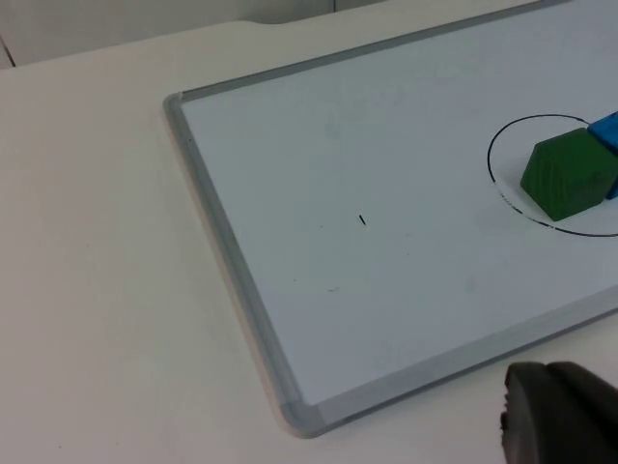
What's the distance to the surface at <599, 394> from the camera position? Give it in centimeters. 10.1 cm
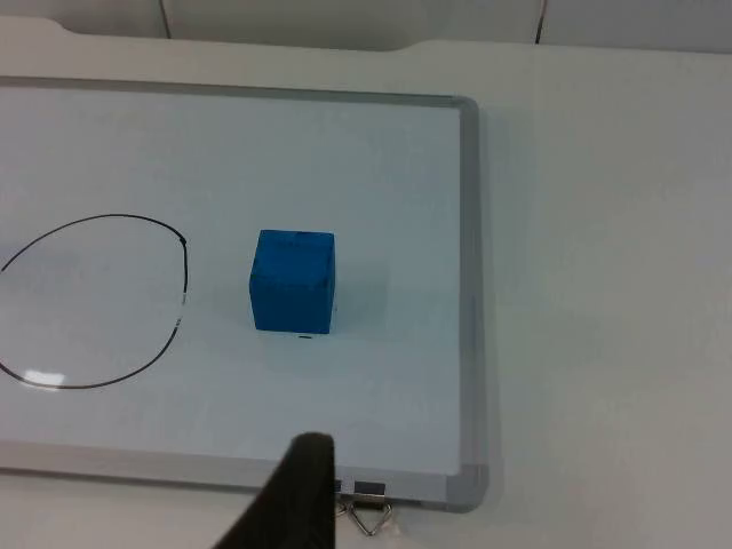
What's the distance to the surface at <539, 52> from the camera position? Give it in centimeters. 68.7 cm
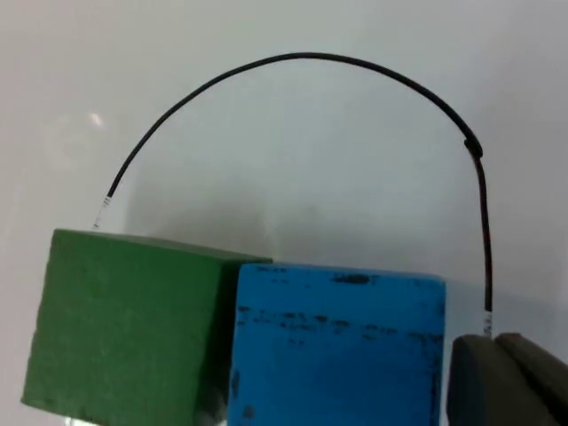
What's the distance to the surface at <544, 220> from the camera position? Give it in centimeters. 16.8 cm
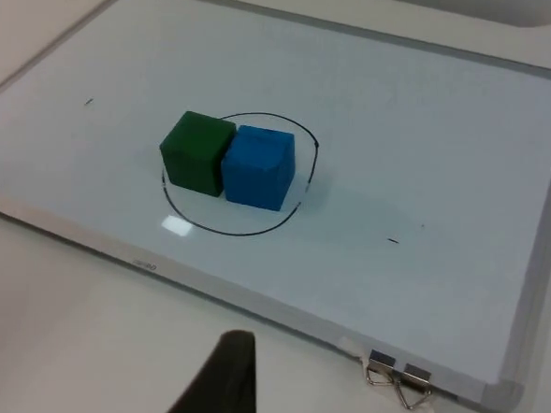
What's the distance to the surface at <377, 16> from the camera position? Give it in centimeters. 69.6 cm
